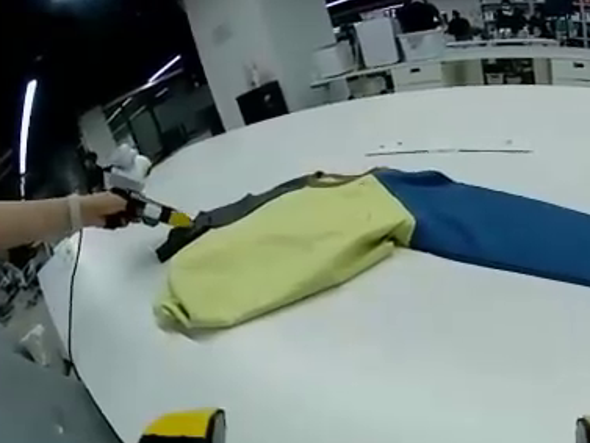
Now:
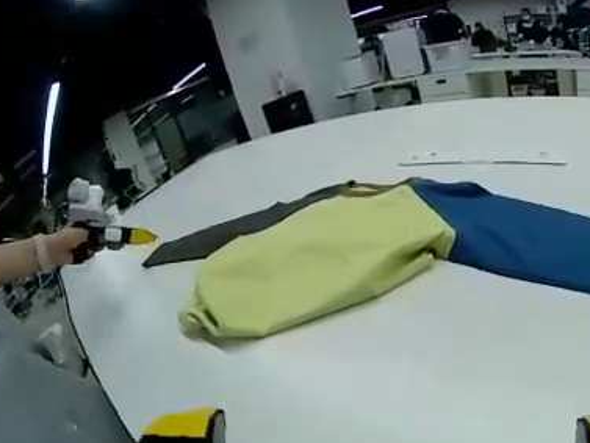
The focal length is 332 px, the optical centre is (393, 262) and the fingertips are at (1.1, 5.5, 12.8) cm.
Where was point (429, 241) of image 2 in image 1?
[390, 229]
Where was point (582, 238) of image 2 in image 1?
[544, 224]
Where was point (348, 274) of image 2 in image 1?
[311, 263]
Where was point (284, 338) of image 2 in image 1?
[252, 328]
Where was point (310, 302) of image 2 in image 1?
[276, 292]
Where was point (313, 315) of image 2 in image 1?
[279, 304]
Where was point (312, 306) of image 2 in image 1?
[277, 295]
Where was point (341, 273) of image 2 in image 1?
[305, 262]
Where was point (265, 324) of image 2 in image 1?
[233, 315]
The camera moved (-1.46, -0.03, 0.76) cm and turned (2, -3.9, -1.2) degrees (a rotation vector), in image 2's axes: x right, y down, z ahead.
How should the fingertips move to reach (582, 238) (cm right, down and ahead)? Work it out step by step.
Same point in image 1: (544, 224)
Lens distortion: too large to triangulate
Estimated depth ≈ 29.3 cm
Right of the camera ≈ 19.0 cm
Down from the camera ≈ -2.4 cm
From the fingertips = (right, down, depth) − fingertips = (19.0, -2.4, 29.3) − (1.1, 5.5, 12.8) = (17.9, -7.9, 16.5) cm
Between the fingers? no
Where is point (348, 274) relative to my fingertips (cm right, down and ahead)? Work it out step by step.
Same point in image 1: (311, 263)
Lens distortion: too large to triangulate
Estimated depth ≈ 31.0 cm
Right of the camera = (x − centre x) × depth ÷ focal length = (348 − 393) × 31.0 ÷ 332 = -4.2 cm
Down from the camera = (y − centre y) × depth ÷ focal length = (274 − 262) × 31.0 ÷ 332 = 1.1 cm
From the fingertips = (right, down, depth) − fingertips = (-4.2, 1.1, 31.0) − (1.1, 5.5, 12.8) = (-5.3, -4.4, 18.2) cm
Between the fingers? no
